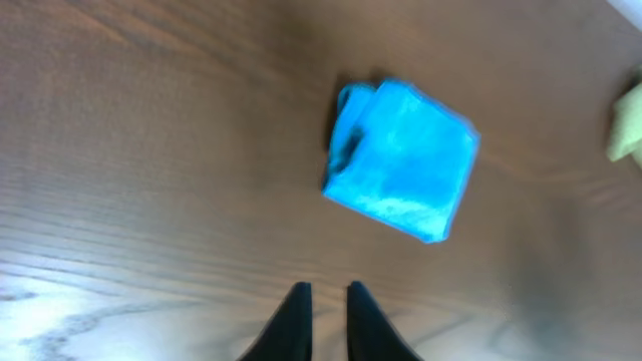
(1) Range to the blue cloth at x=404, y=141?
Solution: 30.1 centimeters.
(2) Sideways move to line up with the blue cloth, please.
Solution: Right by 7.5 centimeters.
